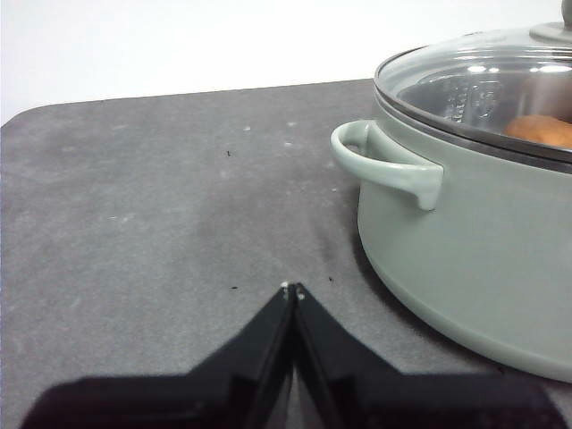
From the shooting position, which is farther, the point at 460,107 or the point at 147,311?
the point at 460,107

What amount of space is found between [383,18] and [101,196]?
572mm

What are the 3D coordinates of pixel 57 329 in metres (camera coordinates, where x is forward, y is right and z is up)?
(0.280, -0.161, -0.078)

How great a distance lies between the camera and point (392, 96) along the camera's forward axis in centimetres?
22.7

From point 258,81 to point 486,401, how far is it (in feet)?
2.47

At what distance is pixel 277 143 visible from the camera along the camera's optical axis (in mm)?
531

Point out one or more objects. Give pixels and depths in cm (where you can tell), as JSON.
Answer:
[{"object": "potato", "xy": [542, 131], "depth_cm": 26.2}, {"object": "lid", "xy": [483, 79]}]

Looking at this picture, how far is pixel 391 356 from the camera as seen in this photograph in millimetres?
252

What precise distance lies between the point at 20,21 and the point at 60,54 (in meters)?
0.07

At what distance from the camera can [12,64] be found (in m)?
0.67

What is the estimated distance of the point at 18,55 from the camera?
0.67 meters

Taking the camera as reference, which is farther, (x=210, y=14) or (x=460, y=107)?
(x=210, y=14)

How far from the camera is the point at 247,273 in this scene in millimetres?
321

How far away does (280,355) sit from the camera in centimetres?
9.8

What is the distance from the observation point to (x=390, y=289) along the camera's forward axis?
26.7 cm

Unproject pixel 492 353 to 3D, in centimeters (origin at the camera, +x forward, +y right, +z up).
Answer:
(22.0, 10.8, -7.5)

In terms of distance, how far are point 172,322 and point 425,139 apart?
20.3 cm

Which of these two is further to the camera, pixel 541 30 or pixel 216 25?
pixel 216 25
